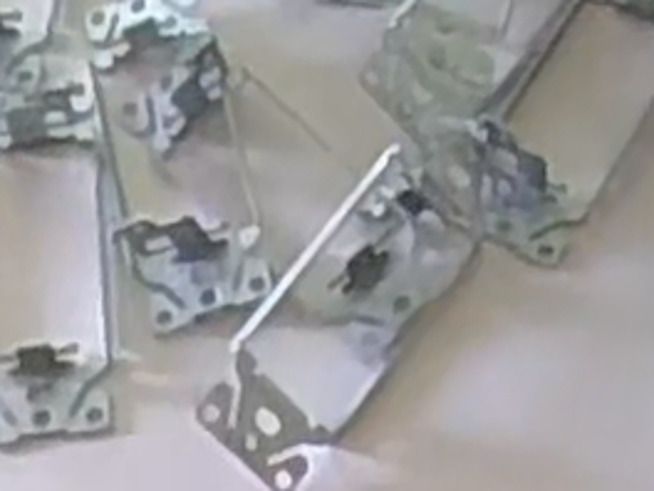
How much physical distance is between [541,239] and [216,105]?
97mm

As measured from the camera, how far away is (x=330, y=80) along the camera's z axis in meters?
0.474

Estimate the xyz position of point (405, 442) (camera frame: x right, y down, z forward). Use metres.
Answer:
(0.020, 0.050, 0.424)

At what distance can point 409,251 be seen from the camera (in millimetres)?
442

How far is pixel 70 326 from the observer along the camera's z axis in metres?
0.445

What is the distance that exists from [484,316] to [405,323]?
2.2 centimetres

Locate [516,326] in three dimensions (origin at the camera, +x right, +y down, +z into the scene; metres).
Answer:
(0.050, 0.021, 0.440)

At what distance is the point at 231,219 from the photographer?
44.9 cm

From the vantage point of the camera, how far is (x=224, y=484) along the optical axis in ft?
1.358

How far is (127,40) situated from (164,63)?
0.014m

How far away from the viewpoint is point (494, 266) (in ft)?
1.464

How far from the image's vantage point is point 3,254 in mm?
458

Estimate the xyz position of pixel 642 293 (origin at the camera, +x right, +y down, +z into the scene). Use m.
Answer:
(0.084, 0.013, 0.439)

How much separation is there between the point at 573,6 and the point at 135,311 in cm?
15.2

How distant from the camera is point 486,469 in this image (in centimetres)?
42.0

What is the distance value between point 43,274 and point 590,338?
0.477ft

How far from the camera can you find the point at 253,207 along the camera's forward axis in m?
0.461

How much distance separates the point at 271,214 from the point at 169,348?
0.157ft
